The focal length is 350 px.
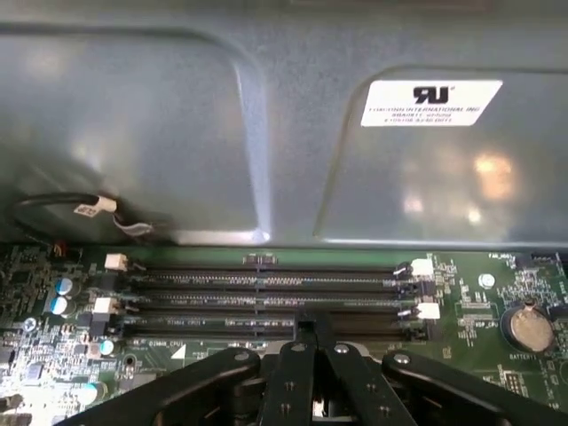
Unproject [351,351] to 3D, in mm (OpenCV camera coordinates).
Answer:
(22, 45, 117)

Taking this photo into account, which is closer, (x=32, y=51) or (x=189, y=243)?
(x=32, y=51)

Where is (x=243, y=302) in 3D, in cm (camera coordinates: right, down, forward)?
(-2.0, 4.2, 17.4)

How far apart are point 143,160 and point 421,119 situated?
8.7cm

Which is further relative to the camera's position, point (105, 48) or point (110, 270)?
point (110, 270)

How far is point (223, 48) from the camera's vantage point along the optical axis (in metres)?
0.07

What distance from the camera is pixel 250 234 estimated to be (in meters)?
0.18

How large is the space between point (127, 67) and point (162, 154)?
0.124 feet

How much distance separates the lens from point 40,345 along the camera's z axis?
0.17 metres

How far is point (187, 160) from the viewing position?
0.385 ft

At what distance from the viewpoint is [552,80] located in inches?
3.06

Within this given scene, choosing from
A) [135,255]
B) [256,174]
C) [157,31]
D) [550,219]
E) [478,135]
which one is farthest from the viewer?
[135,255]

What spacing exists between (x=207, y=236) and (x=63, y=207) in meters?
0.07

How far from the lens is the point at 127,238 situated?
0.585ft

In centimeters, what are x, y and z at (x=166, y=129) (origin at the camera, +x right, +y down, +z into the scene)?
(-3.4, -2.6, 10.1)

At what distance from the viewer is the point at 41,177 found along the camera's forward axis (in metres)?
0.12

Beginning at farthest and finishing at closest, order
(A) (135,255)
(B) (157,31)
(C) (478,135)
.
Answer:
1. (A) (135,255)
2. (C) (478,135)
3. (B) (157,31)

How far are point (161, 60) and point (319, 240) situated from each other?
0.389ft

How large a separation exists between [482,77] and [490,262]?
5.41 inches

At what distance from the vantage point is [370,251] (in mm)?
183

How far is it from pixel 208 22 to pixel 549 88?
7.7 centimetres

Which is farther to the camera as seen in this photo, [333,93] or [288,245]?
[288,245]

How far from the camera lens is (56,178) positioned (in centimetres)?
12.7
